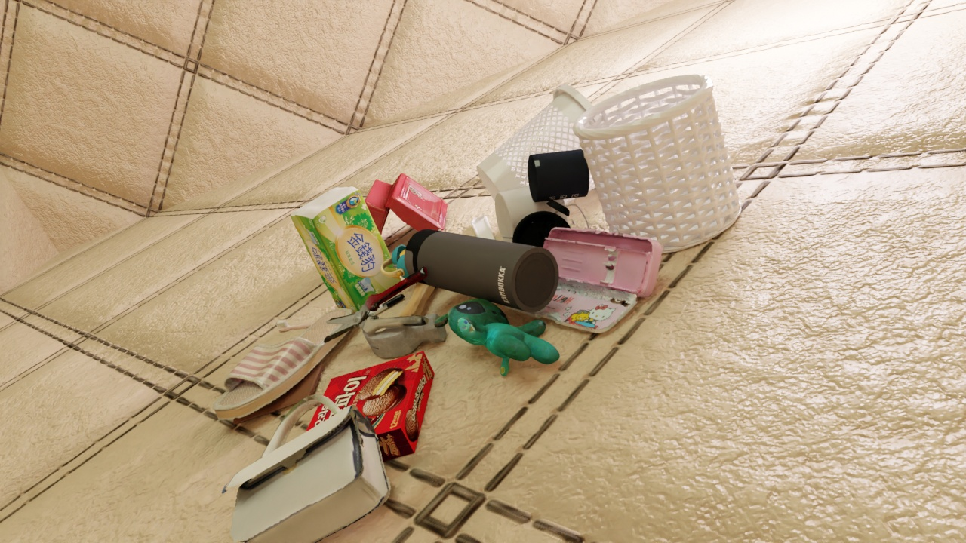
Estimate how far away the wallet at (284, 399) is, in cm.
99.0
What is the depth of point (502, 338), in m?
0.810
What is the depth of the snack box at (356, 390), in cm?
82.5
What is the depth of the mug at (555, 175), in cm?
104.5
